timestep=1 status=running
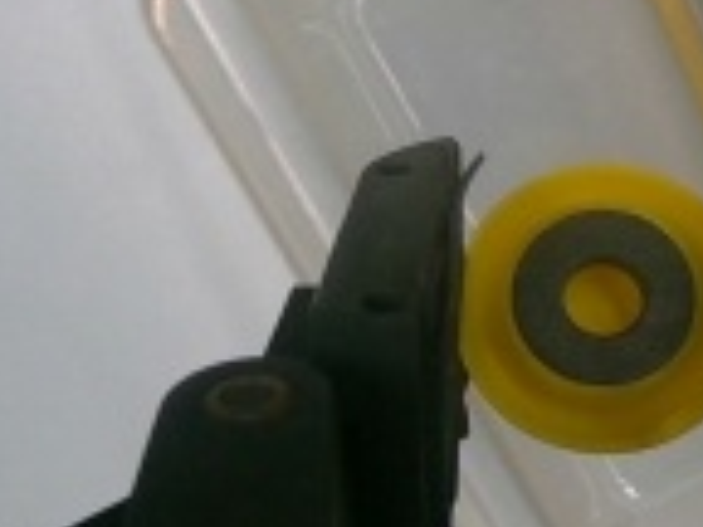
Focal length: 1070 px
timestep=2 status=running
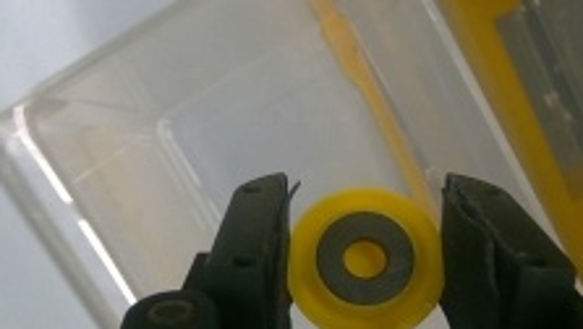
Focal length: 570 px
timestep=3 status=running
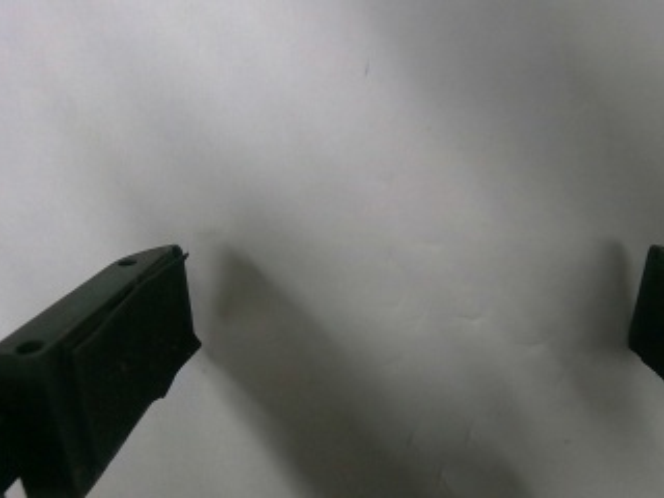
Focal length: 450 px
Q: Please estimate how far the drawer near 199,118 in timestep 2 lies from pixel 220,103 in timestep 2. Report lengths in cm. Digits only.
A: 1.8
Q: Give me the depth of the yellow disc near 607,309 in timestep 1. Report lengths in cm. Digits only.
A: 8.9
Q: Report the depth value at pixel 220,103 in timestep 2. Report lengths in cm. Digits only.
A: 39.1
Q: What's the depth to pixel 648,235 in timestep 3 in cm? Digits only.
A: 9.4
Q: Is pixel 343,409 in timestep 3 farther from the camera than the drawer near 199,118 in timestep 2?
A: no
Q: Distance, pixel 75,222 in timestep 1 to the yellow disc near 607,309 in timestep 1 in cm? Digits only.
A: 36.5
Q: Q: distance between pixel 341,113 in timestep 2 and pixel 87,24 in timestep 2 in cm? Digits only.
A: 17.7
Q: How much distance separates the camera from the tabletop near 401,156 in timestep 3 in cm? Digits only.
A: 10.0
